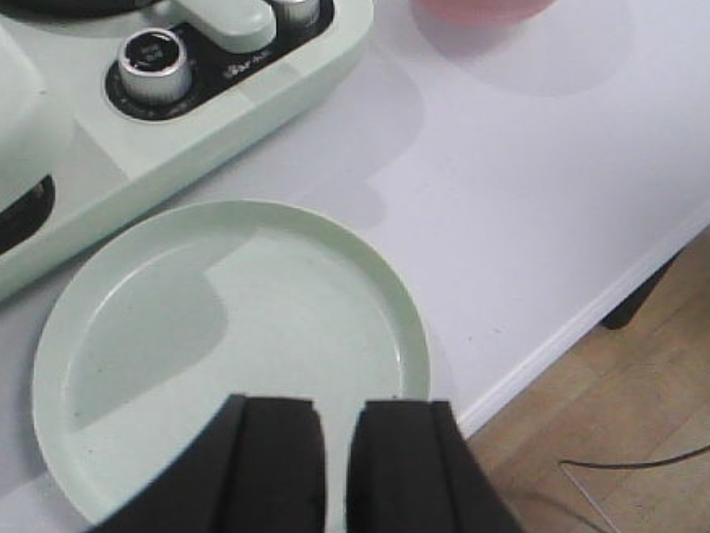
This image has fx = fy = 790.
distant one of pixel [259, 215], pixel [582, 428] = Pixel [582, 428].
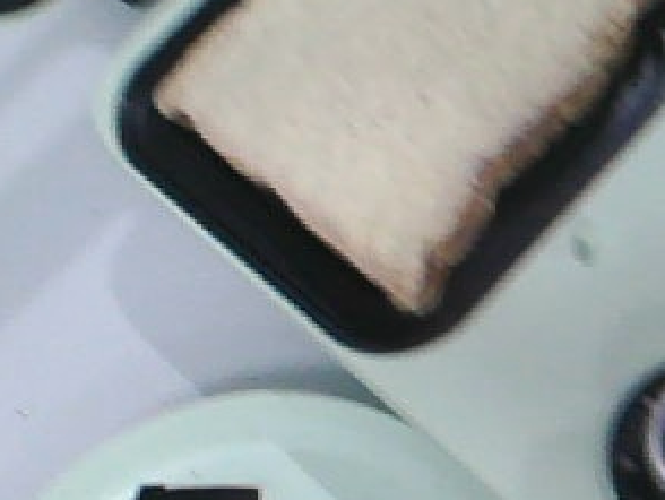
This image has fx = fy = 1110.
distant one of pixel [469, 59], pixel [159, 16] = Pixel [159, 16].
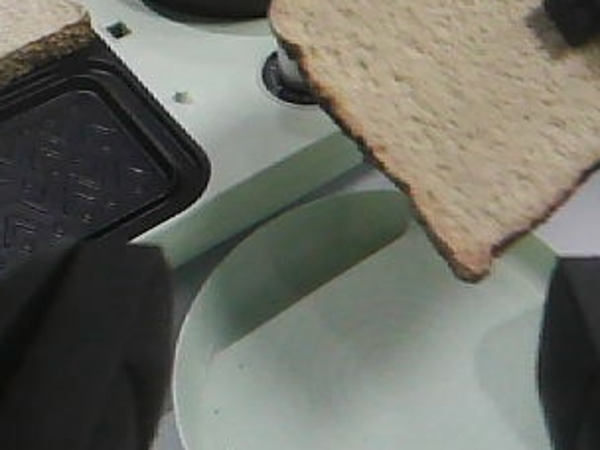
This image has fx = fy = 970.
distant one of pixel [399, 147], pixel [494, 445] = Pixel [494, 445].
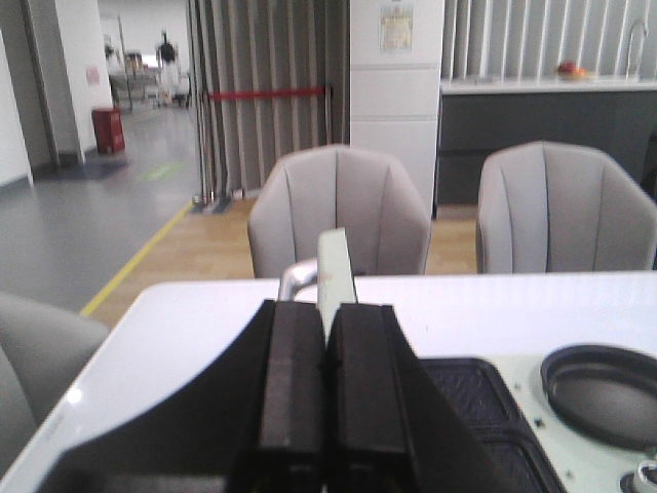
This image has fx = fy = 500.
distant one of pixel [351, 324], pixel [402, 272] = Pixel [402, 272].
